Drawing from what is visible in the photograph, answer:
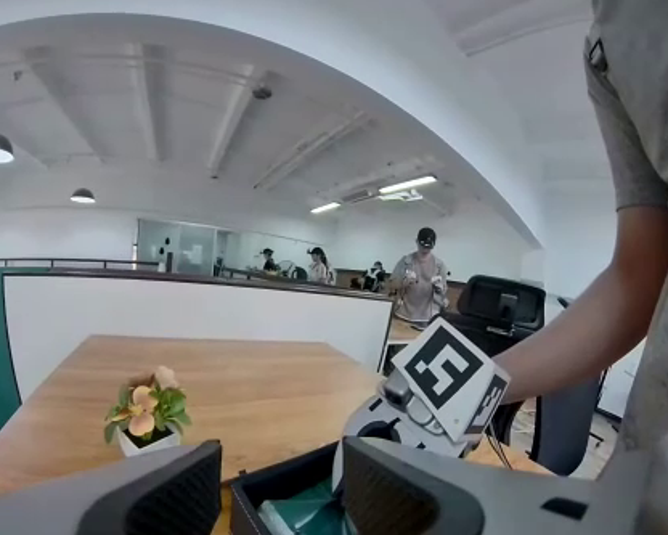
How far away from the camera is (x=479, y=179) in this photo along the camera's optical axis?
2.115 m

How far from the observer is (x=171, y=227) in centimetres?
441.7

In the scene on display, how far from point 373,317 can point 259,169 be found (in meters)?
4.944

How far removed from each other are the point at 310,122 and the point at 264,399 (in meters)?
4.070

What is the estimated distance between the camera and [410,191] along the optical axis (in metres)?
4.333

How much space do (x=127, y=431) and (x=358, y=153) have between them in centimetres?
471.5

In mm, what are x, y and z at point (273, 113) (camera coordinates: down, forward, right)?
(-2358, 3416, -798)

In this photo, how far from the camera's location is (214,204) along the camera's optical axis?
196.07 inches

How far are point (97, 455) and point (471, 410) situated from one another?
0.467 m

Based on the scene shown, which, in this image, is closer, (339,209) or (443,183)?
(443,183)

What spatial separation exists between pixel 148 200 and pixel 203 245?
159.0cm

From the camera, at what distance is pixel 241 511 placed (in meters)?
0.138

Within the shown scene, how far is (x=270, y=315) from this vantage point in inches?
38.08

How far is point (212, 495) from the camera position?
0.071 metres

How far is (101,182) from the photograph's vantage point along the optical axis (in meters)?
3.713

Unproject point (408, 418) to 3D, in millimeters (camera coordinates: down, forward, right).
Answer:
(138, 203, 77)

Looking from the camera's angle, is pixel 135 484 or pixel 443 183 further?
pixel 443 183

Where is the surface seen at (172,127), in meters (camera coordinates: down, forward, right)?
(-2.675, 3.604, -2.708)

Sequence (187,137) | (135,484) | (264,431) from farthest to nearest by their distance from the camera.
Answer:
(187,137) > (264,431) > (135,484)

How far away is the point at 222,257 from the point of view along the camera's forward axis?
487.6cm

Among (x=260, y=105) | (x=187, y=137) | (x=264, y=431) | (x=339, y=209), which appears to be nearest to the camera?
(x=264, y=431)

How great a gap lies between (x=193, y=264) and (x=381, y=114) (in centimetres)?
456.8
